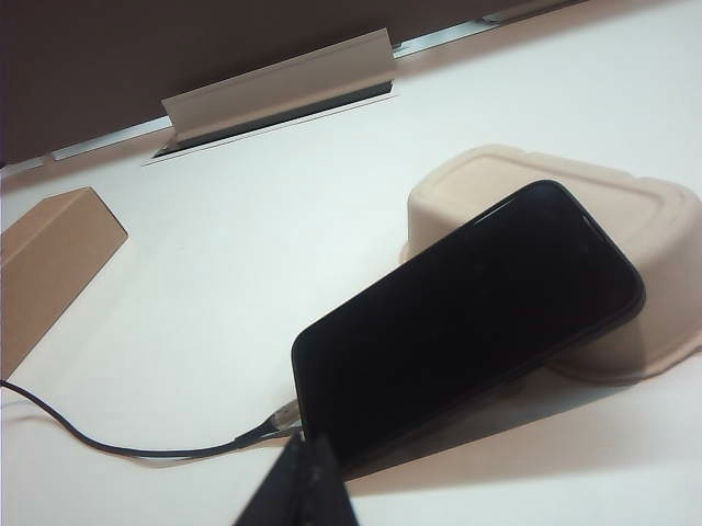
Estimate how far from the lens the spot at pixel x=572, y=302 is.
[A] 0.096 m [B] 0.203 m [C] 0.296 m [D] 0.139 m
B
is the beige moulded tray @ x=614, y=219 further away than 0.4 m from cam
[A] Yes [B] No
B
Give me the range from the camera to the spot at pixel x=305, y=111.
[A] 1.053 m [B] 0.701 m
B
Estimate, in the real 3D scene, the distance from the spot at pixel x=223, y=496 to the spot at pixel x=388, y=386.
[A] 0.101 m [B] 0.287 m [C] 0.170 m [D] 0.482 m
A
